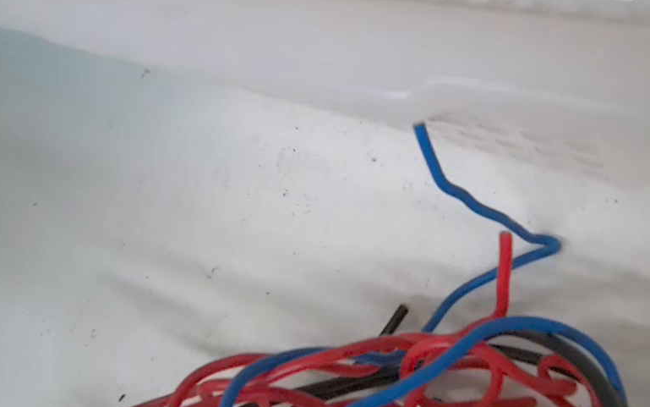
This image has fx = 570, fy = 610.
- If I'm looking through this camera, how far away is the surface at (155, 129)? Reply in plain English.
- Approximately 25.9 cm.
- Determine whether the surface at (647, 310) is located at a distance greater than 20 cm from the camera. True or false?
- false
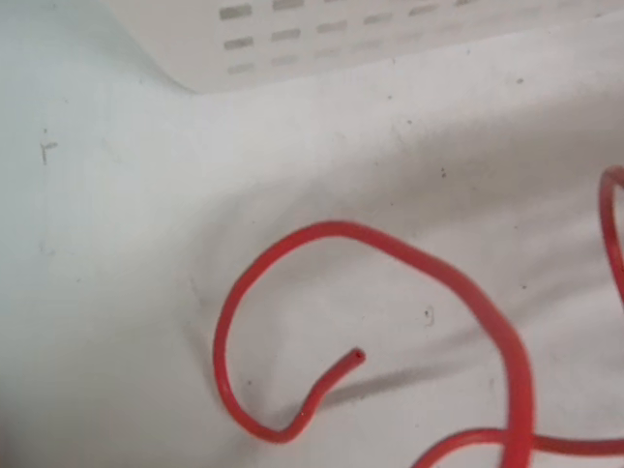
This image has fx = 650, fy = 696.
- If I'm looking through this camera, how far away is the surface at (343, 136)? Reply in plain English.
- Approximately 17.7 cm.
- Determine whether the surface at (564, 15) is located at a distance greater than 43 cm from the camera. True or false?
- false
